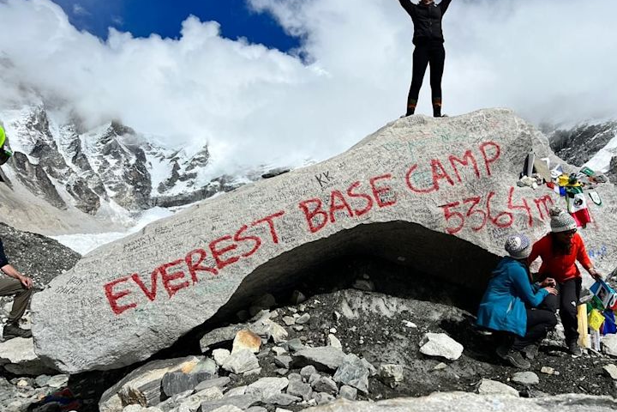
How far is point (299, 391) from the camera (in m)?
5.277
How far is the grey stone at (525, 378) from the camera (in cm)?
579.7
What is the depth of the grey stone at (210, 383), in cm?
573.4
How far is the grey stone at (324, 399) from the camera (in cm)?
512.5
